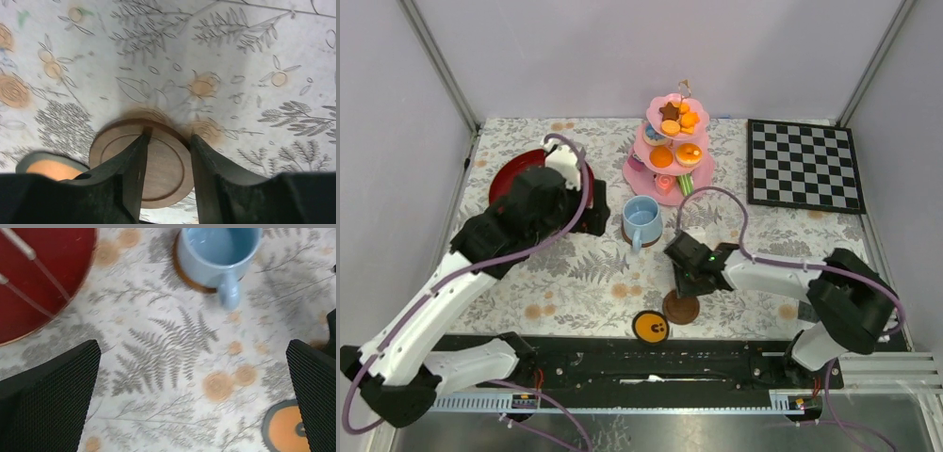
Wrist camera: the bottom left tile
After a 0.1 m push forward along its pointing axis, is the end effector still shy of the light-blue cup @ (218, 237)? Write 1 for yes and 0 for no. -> 1
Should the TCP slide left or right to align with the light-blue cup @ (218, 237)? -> right
